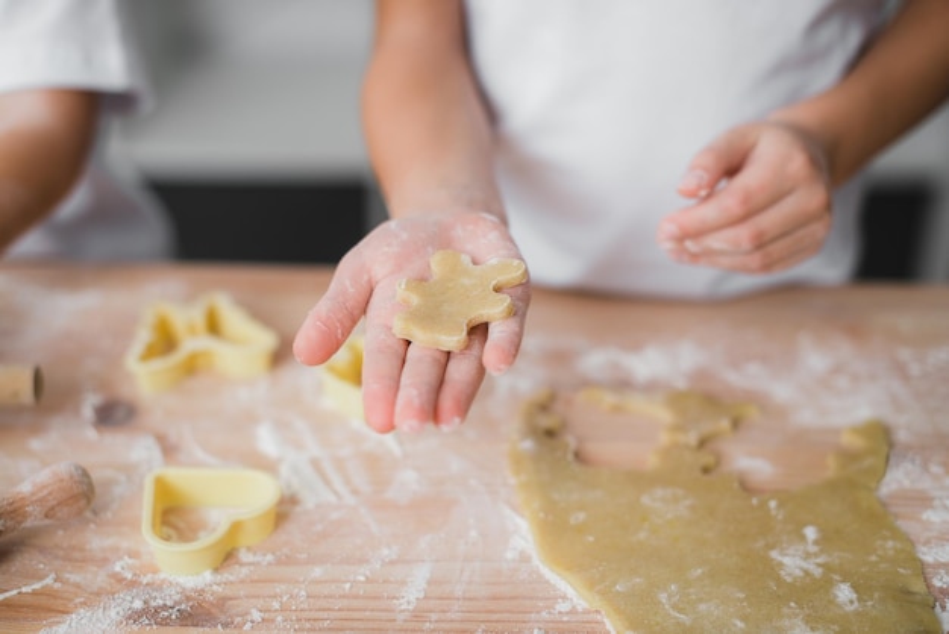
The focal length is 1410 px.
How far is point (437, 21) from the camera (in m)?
0.811
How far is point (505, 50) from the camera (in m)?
0.827
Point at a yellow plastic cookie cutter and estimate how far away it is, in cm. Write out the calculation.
Location: (199, 343)
Opposite edges: (126, 354), (275, 334)
Apparent span = √((275 - 126)² + (354 - 334)²) = 150 px
Physical span ≈ 8.2 cm
Depth = focal length · physical span / apparent span = 1410 · 8.2 / 150 = 77.1 cm
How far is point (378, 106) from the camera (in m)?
0.792
